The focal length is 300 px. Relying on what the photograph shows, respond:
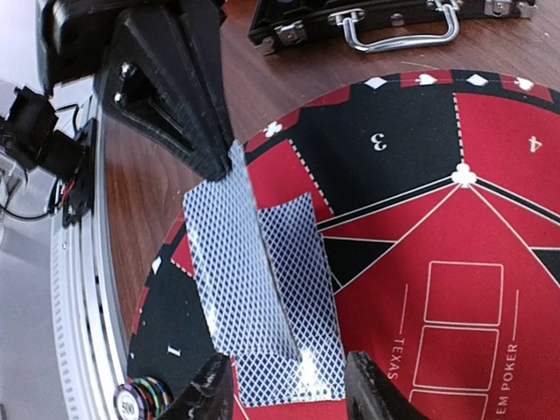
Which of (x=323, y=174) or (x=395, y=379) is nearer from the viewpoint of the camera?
(x=395, y=379)

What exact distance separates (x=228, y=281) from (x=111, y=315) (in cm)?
19.3

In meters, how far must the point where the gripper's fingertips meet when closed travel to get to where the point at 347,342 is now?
0.078

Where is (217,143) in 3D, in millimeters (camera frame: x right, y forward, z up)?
(-27, 118, 26)

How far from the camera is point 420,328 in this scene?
144mm

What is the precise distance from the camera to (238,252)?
0.420ft

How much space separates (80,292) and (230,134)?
0.286m

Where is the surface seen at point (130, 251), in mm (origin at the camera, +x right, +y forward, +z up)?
(-150, 262, -43)

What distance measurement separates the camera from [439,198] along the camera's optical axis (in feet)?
0.548

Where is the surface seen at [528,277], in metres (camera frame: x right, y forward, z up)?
(0.139, 0.127, -0.040)

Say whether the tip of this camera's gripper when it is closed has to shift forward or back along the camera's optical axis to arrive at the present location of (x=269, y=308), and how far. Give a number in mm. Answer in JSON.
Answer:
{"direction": "forward", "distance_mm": 32}

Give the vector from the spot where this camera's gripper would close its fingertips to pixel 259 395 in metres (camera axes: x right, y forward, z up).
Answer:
(-0.015, 0.049, -0.049)

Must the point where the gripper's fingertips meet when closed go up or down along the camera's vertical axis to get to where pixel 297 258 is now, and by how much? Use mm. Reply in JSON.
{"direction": "up", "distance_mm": 25}

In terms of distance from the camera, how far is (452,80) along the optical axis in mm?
191

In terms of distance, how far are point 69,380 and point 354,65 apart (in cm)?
44.0

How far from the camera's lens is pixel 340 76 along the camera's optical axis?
0.783 ft

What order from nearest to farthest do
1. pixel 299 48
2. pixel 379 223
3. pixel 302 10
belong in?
1. pixel 379 223
2. pixel 302 10
3. pixel 299 48

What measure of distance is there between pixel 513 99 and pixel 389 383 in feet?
0.704

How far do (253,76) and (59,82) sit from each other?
212mm

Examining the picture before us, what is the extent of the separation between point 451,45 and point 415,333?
23.3cm

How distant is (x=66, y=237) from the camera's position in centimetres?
32.3

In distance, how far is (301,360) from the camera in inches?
5.73

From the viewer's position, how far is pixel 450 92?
0.189 metres

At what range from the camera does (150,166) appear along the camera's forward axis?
297mm

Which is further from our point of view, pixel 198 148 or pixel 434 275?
pixel 434 275

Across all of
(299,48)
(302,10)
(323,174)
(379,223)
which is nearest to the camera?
(379,223)

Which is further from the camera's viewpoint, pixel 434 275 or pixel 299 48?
pixel 299 48
